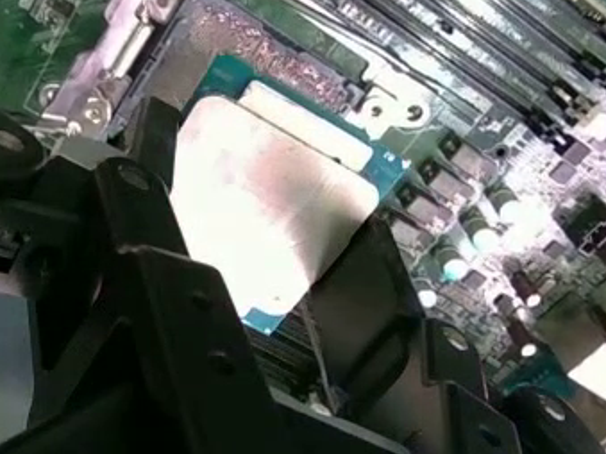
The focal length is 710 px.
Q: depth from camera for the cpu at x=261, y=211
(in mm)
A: Approximately 152 millimeters
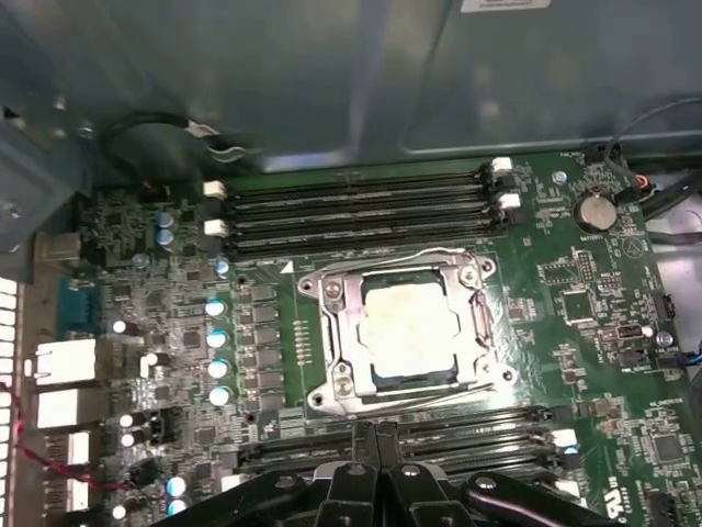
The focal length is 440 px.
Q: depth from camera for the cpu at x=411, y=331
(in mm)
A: Approximately 212 millimeters
